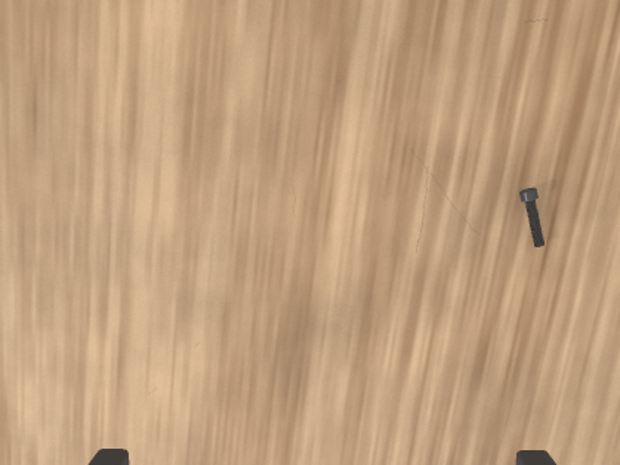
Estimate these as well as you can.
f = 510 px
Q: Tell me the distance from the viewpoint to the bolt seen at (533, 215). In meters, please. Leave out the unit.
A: 0.239
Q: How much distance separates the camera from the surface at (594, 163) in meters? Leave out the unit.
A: 0.240
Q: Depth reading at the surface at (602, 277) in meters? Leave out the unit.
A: 0.249
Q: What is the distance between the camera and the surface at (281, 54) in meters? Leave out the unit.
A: 0.236
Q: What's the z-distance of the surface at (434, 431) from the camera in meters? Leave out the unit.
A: 0.267
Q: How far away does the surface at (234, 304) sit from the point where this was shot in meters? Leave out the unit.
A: 0.258
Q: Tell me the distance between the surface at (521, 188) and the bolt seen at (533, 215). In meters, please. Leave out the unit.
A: 0.014
